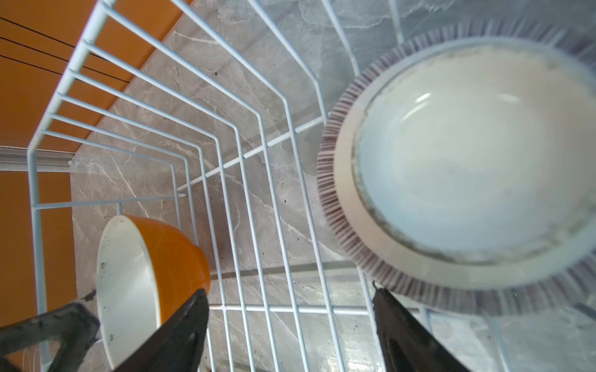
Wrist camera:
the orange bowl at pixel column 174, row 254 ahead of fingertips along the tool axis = 0.051 metres
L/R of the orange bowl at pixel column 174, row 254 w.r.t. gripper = Left
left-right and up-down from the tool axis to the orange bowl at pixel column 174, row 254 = Left: 0.082 metres, down: 0.025 metres
